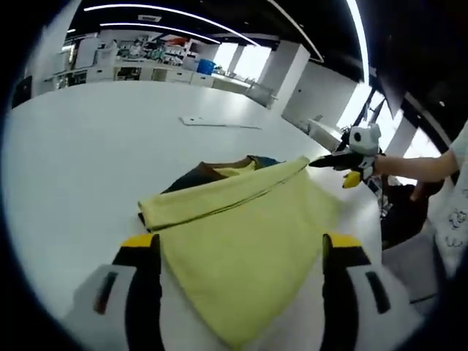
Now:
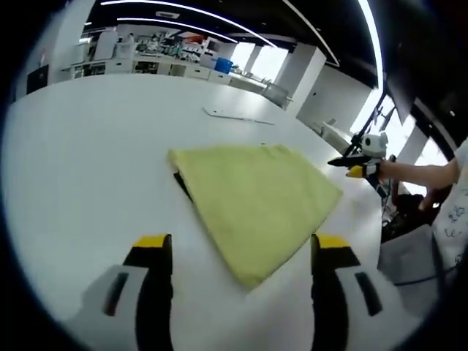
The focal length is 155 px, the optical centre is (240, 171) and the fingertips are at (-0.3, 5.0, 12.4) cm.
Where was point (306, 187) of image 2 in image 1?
[300, 195]
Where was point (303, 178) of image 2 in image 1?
[296, 187]
